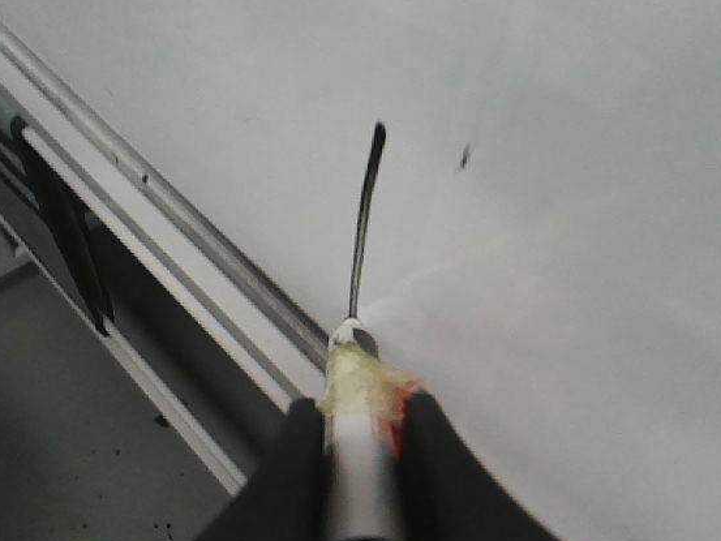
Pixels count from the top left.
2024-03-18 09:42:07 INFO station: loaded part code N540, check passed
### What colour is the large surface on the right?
The large surface is pale grey or white.

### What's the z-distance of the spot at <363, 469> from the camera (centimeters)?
9.3 cm.

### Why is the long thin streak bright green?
It isn't green; it's dark, nearly black.

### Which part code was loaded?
Part code N540

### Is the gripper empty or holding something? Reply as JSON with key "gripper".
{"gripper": "holding something"}

